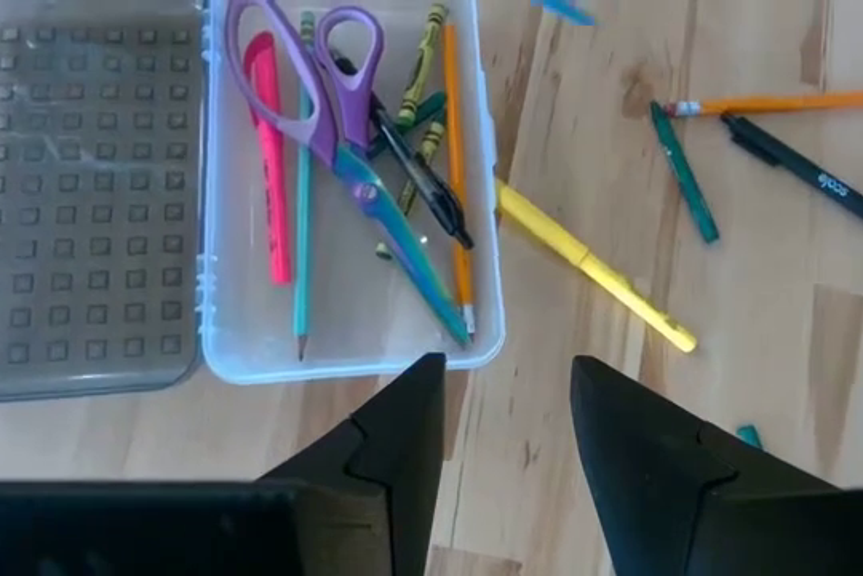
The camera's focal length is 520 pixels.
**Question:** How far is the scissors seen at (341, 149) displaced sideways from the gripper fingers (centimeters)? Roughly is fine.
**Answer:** left by 7 cm

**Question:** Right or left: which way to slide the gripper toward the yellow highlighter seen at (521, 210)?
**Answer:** right

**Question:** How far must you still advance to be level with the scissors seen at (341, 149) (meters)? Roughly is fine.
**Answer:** around 0.17 m

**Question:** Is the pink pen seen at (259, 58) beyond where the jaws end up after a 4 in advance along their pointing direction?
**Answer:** yes

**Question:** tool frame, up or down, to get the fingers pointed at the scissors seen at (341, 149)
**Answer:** up

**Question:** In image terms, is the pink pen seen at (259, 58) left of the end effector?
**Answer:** yes

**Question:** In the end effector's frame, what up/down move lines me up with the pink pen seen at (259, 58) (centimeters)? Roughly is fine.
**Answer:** up by 8 cm

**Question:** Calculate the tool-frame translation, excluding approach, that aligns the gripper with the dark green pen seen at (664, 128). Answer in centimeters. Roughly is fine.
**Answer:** right by 10 cm, then up by 4 cm

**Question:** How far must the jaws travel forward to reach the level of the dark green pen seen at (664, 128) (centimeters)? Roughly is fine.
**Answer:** around 21 cm

